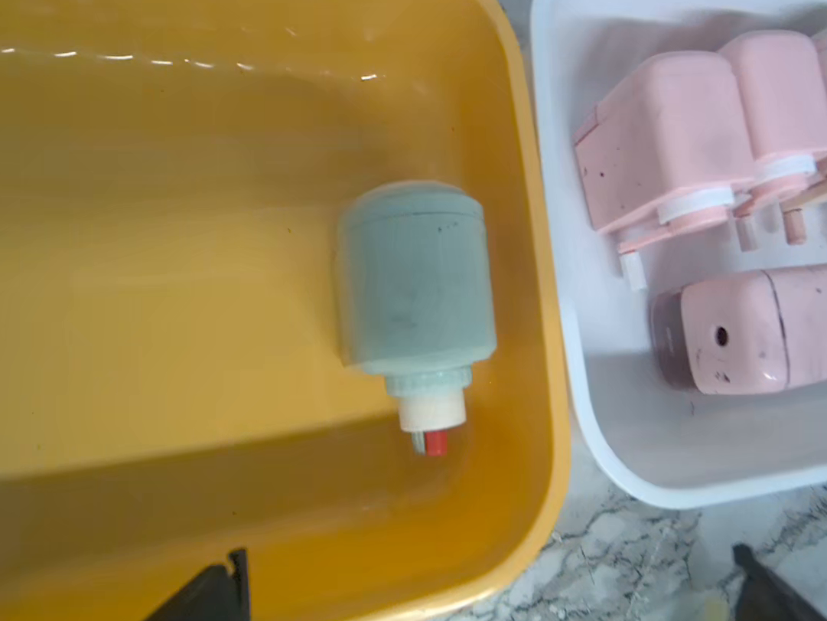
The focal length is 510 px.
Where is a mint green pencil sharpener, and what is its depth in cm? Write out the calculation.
Position in the image: (412, 285)
Edges: (405, 181), (429, 454)
Apparent size = sqrt((429 - 405)**2 + (454 - 181)**2) = 274 px
Real size ~ 9.5 cm
Distance = focal length * real size / apparent size = 510 * 9.5 / 274 = 17.7 cm
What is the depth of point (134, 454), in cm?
21.5
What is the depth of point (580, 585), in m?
0.267
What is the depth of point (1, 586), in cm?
19.6
